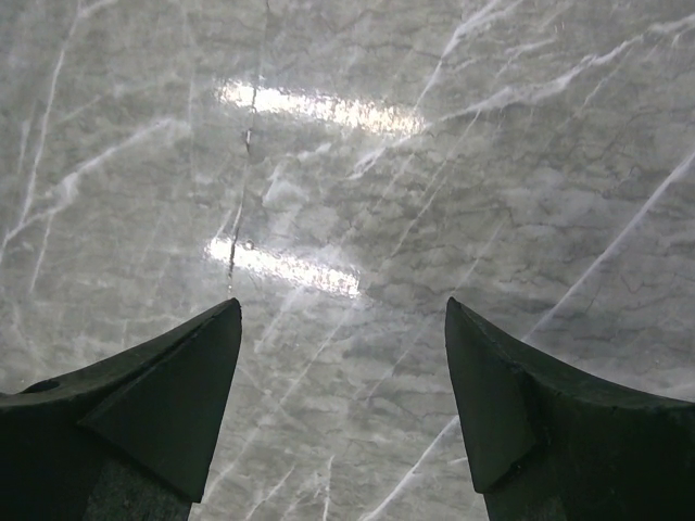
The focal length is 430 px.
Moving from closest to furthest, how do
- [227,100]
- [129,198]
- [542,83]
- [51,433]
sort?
[51,433]
[542,83]
[227,100]
[129,198]

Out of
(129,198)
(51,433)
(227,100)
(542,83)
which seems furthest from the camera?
(129,198)

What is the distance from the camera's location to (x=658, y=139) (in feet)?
0.559

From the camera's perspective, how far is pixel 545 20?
17.3 cm

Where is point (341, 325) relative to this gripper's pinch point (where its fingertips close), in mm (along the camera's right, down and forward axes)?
(-2, 16, 73)

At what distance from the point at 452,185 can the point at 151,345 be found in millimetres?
143

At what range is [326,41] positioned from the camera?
0.198 metres

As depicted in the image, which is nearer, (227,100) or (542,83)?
(542,83)

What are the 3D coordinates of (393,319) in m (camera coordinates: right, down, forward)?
(0.019, 0.030, 0.214)

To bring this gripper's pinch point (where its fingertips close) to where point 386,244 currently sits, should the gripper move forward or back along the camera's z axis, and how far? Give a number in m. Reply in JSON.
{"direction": "forward", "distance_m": 0.059}

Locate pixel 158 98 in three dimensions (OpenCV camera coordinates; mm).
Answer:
(-106, -86, 226)

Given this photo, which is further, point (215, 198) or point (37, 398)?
point (215, 198)

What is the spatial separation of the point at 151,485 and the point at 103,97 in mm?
224

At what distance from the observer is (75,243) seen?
25.9 centimetres

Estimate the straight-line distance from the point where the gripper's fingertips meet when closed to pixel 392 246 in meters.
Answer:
0.067

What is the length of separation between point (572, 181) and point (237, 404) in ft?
0.695

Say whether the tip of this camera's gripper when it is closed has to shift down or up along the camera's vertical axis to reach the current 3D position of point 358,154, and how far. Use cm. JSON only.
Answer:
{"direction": "up", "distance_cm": 6.8}

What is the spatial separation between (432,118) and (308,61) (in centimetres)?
6.5

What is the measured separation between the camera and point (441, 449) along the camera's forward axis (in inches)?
8.66

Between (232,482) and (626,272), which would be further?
(232,482)

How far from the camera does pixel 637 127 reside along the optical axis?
0.563ft

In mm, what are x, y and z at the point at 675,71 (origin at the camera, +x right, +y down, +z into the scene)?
(125, -73, 165)

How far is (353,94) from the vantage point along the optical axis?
0.653ft

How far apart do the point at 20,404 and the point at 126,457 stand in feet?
0.080

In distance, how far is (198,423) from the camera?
11.0cm

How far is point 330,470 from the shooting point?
9.46 inches
